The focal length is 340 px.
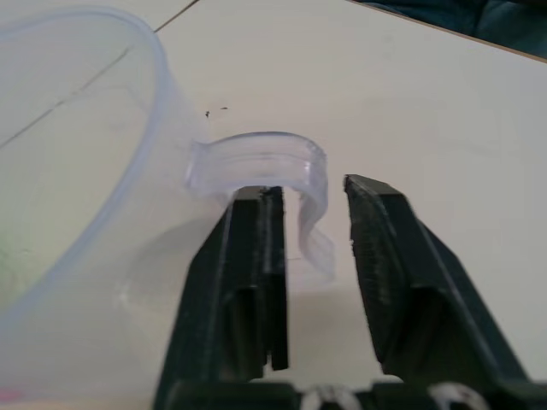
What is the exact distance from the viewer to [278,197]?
3.04 inches

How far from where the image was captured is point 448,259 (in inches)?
2.49

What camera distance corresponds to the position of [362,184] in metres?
0.084

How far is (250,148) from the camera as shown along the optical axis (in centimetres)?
8.4

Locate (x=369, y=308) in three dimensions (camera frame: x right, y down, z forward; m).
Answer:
(0.022, 0.024, 0.075)

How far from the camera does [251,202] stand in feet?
0.235

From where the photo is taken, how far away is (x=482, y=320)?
0.198 feet

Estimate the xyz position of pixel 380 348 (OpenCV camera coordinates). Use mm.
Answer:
(22, 31, 69)

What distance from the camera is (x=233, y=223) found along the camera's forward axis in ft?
0.223

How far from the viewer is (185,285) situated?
63 mm

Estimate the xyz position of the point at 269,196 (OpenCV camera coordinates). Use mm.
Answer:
(-1, -1, 76)

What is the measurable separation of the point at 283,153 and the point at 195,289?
4.0 centimetres

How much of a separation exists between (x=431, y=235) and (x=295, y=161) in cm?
3.6

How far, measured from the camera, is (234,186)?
0.080 meters
